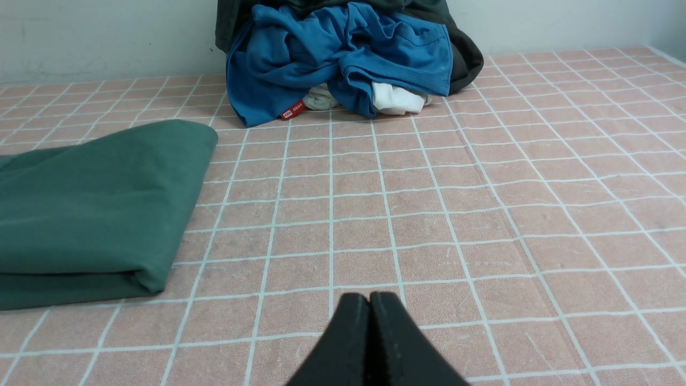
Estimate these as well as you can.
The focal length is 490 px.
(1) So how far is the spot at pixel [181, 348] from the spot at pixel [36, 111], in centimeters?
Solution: ~52.8 centimeters
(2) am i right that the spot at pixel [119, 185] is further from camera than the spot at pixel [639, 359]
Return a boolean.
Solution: true
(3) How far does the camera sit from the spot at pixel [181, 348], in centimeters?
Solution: ~30.7 centimeters
